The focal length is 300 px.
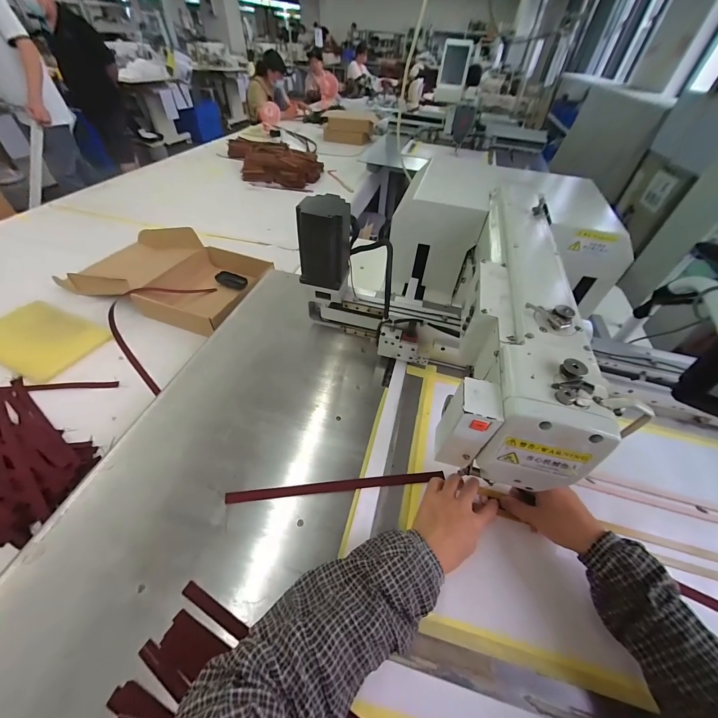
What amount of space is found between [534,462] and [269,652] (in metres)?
0.335

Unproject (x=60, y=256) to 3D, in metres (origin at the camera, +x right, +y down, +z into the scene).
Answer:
(-1.066, -0.368, 1.083)

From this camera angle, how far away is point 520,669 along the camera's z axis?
368 mm

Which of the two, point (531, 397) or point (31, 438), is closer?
point (531, 397)

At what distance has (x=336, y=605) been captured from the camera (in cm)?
33.9

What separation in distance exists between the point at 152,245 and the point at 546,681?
1434 millimetres

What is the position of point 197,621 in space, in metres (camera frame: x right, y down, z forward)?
(-0.202, 0.328, 0.378)

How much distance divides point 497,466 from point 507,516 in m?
0.163

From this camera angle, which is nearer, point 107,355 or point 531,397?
point 531,397

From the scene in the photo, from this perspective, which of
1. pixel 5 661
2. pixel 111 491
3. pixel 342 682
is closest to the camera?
pixel 342 682

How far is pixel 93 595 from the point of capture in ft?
1.255

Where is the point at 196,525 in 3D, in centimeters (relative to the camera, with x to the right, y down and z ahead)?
(-24.2, 24.8, 45.1)

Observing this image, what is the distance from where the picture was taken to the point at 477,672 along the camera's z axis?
0.360 metres

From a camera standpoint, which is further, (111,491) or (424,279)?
(424,279)

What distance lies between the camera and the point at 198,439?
53.6 cm

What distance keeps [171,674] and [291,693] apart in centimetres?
17.2

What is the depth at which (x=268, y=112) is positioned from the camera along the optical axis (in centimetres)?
226.2

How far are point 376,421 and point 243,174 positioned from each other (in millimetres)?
1732

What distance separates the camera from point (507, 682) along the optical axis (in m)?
0.357

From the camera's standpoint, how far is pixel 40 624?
0.361m

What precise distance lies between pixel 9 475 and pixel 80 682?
0.403 meters

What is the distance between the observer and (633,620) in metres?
0.335

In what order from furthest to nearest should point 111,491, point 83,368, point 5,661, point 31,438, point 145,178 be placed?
point 145,178 → point 83,368 → point 31,438 → point 111,491 → point 5,661
